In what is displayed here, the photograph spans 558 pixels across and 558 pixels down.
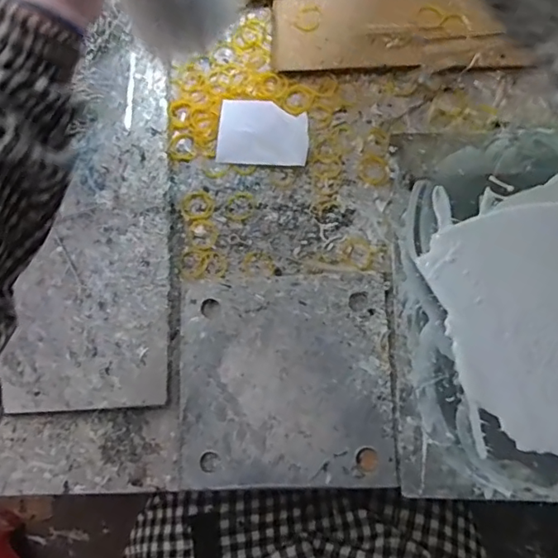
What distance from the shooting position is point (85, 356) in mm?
499

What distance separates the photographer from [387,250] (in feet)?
1.670

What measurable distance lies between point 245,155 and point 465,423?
332 mm

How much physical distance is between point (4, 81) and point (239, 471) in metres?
0.350

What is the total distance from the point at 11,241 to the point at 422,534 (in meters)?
0.458

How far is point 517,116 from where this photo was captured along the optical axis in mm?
527

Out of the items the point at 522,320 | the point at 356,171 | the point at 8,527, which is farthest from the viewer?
the point at 8,527

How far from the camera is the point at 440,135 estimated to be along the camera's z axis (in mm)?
527

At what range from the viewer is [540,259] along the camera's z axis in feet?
1.550

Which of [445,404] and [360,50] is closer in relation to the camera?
[445,404]

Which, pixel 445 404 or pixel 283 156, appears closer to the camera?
pixel 445 404

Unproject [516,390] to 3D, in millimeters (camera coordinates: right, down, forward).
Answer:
(211, 99, 466)

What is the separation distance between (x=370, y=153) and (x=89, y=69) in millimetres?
294

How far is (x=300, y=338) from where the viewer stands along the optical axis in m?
0.492

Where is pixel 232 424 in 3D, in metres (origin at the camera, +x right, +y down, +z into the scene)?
(-0.042, 0.132, 0.480)

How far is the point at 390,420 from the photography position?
1.542 ft

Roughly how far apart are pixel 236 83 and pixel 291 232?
174 millimetres

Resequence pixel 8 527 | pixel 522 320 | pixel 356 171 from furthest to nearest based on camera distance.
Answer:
1. pixel 8 527
2. pixel 356 171
3. pixel 522 320

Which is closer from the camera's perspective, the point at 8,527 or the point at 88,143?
the point at 88,143

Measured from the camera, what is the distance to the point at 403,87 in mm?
540

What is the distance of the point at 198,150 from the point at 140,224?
98mm

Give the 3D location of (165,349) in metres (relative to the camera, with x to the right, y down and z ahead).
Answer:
(-0.106, 0.066, 0.495)

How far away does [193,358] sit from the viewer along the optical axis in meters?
0.498
